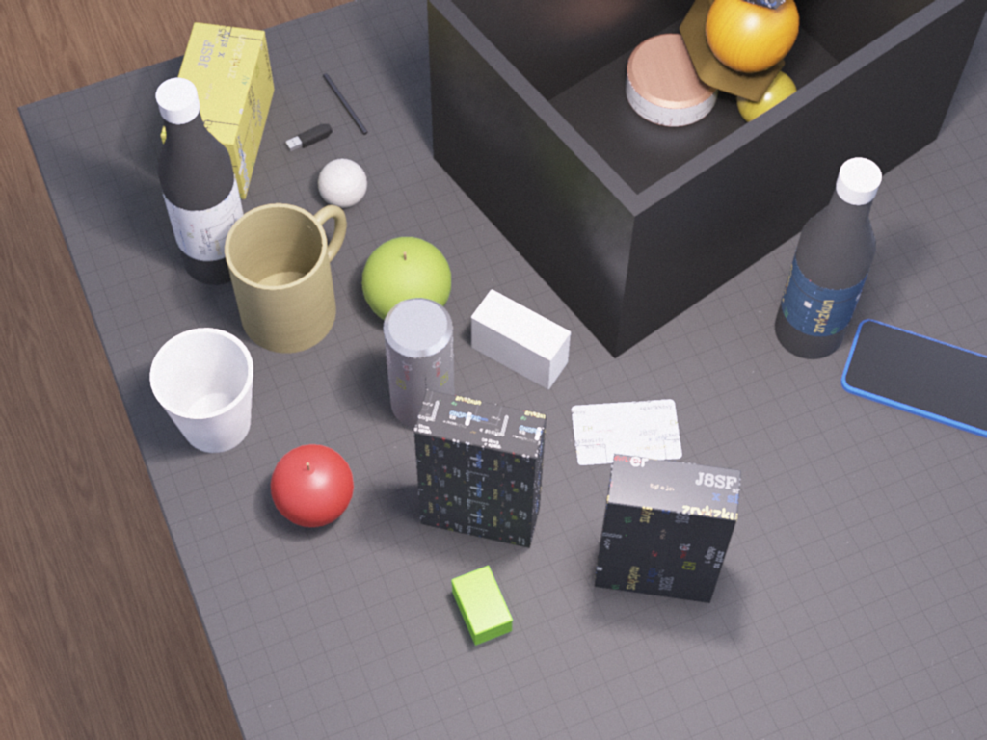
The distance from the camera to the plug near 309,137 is 5.2 ft.
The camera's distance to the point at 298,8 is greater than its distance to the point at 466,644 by 3.8 ft.
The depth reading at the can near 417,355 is 4.4 ft.
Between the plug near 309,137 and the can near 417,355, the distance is 1.1 ft.
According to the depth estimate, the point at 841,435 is 4.8 ft from the camera.
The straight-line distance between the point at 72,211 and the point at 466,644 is 1.8 ft.
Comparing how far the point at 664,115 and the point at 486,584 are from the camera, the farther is the point at 664,115.
